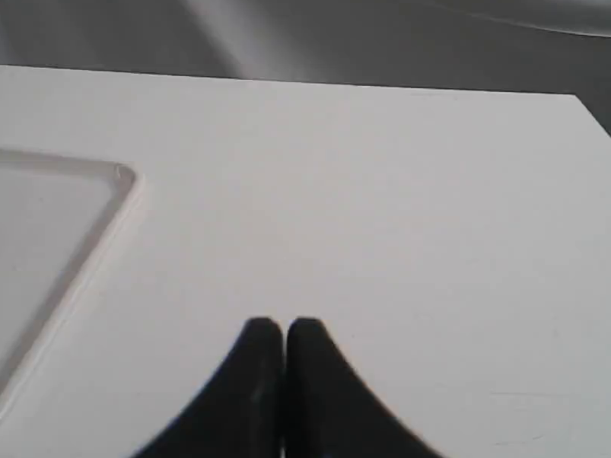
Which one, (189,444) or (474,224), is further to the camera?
(474,224)

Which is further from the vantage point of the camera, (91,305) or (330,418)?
(91,305)

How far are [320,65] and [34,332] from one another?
501mm

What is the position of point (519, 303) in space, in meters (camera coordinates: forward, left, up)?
(0.374, -0.115, -0.040)

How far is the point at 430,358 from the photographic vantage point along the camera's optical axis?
13.18 inches

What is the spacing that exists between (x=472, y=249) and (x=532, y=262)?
0.034 meters

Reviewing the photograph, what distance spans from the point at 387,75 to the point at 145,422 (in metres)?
0.555

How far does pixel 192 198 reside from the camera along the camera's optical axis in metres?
0.438

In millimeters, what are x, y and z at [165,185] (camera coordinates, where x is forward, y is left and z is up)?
(447, 93, 29)

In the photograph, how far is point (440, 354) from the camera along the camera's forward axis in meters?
0.338

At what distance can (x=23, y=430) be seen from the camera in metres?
0.283

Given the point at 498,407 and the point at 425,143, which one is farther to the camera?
the point at 425,143

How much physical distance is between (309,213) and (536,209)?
0.492ft

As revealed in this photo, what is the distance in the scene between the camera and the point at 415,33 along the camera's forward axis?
0.733m

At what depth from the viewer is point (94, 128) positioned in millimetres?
500

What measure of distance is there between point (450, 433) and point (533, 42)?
0.561 m

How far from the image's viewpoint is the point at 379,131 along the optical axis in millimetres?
530

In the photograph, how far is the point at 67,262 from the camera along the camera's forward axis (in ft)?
1.231

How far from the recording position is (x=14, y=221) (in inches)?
15.83

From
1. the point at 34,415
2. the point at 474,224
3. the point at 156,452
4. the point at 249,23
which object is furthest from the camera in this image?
the point at 249,23

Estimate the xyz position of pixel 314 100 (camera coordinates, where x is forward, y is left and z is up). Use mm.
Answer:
(569, -8, 108)

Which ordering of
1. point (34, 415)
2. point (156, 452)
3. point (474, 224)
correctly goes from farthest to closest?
point (474, 224) > point (34, 415) > point (156, 452)

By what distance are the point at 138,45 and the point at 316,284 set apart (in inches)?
18.47
